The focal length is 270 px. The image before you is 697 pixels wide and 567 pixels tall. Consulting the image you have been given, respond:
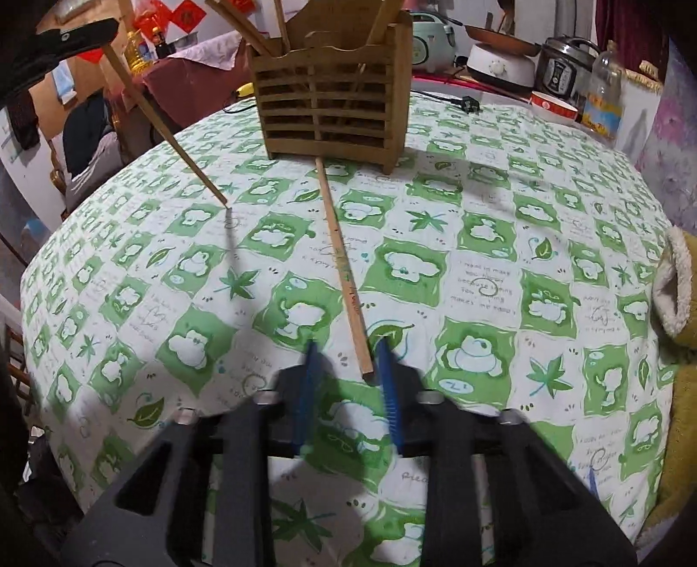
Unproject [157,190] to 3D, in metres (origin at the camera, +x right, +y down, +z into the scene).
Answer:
(-0.235, -0.108, 0.254)

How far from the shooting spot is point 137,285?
16.1cm

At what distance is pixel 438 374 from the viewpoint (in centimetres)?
11.4

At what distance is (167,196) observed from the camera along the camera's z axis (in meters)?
0.240

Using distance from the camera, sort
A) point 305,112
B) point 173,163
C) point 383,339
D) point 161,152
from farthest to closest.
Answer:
point 161,152
point 173,163
point 305,112
point 383,339

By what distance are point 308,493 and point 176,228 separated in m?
0.224

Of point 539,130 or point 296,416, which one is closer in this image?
point 296,416

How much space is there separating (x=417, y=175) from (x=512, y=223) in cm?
9.3

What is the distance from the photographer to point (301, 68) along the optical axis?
17.9 centimetres

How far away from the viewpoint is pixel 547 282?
13.9cm

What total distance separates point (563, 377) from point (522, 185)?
186 millimetres

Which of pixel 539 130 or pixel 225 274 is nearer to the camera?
pixel 225 274

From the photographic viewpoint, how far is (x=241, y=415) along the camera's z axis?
0.068 m

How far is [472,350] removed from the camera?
11.9cm

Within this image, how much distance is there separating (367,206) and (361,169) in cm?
5.9

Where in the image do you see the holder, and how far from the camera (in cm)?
[330,114], 20.4 cm

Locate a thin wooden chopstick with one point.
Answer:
[170, 135]

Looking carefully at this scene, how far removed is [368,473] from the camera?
0.291 ft

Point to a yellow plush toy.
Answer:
(675, 284)

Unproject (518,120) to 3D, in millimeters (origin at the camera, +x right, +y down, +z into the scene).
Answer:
(301, -282, 344)
